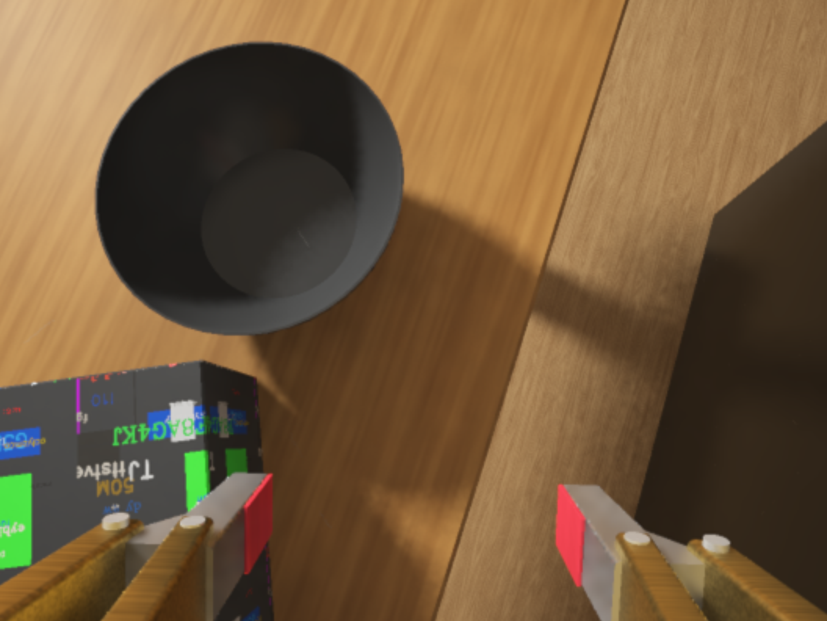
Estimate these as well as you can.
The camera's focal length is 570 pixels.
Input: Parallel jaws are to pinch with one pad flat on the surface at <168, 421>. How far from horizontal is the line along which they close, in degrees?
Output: 90°
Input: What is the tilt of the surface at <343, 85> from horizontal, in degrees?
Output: 72°
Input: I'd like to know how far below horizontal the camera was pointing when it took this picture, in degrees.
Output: 77°
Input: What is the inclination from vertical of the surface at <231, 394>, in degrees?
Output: 0°
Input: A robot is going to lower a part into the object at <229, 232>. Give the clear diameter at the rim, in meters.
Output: 0.12 m
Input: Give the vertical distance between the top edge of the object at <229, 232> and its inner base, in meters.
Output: 0.04 m
